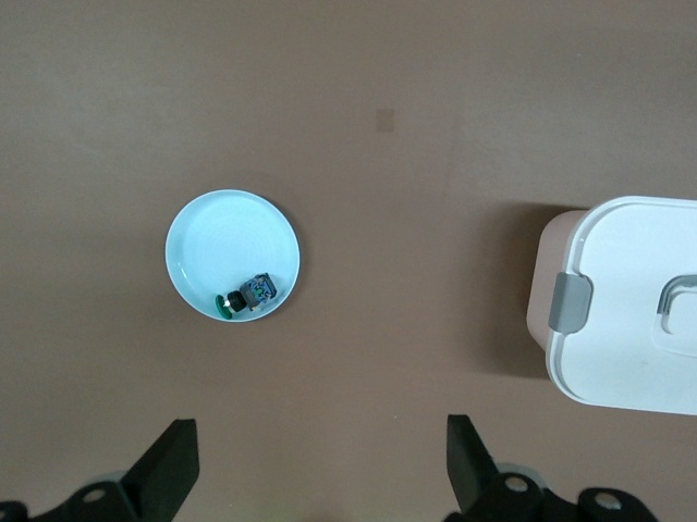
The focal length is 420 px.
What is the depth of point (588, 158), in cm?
56.5
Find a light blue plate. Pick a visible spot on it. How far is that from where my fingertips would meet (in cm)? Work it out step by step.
Where the fingertips would meet: at (325, 424), depth ~ 16.4 cm
Light blue plate: at (229, 236), depth ~ 58.7 cm
Forward = object depth - fingertip depth = 58.7 - 16.4 = 42.3 cm
Right of the fingertips ~ -16.0 cm
Down from the fingertips ~ -10.3 cm
Distance = sqrt(forward**2 + right**2 + down**2) = sqrt(42.3**2 + (-16.0)**2 + (-10.3)**2) = 46.4 cm
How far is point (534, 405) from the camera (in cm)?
63.6
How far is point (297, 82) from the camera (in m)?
0.55
